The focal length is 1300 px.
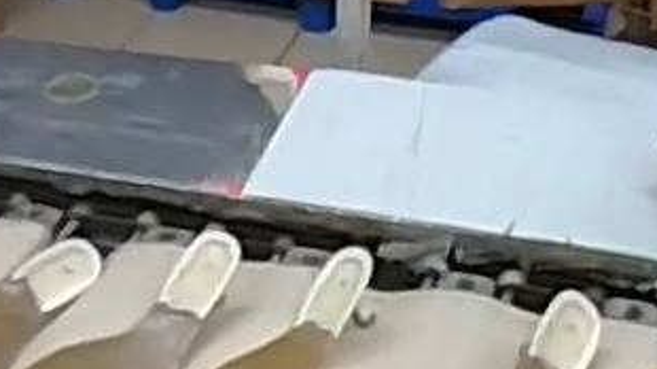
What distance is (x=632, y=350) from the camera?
0.99 meters

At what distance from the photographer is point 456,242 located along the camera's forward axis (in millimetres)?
1113

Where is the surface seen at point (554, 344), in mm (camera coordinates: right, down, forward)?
(165, 118, 979)

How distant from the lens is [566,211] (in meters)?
1.12

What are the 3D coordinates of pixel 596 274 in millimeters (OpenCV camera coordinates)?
(216, 73, 1083)

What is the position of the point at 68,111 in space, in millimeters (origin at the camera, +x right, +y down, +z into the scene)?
(-263, -74, 1299)

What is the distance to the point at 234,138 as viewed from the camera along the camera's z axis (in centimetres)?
124.3

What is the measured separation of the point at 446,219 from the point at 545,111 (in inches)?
8.57

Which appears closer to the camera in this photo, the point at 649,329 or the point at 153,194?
the point at 649,329

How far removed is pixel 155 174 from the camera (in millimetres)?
1219

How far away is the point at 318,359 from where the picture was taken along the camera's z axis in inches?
39.32

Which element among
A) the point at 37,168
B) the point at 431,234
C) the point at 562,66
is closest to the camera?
the point at 431,234

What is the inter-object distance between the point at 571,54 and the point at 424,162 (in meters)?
0.57

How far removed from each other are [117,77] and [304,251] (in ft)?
1.06

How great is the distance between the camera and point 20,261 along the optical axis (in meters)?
1.10

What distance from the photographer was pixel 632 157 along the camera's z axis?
1.19 metres

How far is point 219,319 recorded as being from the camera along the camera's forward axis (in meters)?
1.03

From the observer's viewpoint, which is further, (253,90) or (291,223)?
(253,90)

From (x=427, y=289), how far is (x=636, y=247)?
172 millimetres

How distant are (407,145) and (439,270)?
15.5 cm

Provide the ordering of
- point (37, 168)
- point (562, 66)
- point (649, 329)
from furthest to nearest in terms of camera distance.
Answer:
point (562, 66) → point (37, 168) → point (649, 329)

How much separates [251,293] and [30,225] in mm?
230

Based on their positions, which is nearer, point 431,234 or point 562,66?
point 431,234
